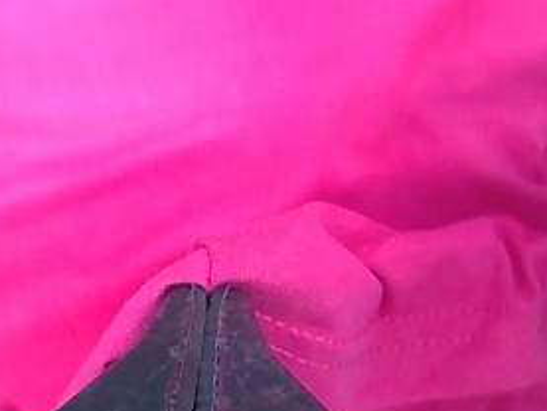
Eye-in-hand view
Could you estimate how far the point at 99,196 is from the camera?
Approx. 230 mm

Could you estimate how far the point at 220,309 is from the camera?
Approx. 127 mm

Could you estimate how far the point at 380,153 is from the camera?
Approx. 231 mm

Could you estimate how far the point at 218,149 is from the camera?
Approx. 233 mm

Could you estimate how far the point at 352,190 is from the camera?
Approx. 231 mm

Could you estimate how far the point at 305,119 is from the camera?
Approx. 235 mm

